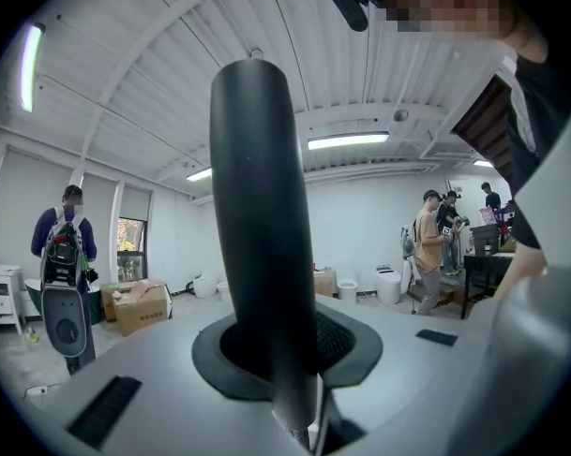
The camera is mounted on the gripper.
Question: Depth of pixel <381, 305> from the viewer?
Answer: 78.0 inches.

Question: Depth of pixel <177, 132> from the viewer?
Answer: 60.5 inches.

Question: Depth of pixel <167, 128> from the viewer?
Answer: 55.2 inches.

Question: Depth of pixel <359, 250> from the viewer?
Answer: 106.2 inches.

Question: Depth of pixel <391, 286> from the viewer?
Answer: 76.2 inches.

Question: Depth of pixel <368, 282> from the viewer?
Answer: 101.1 inches.

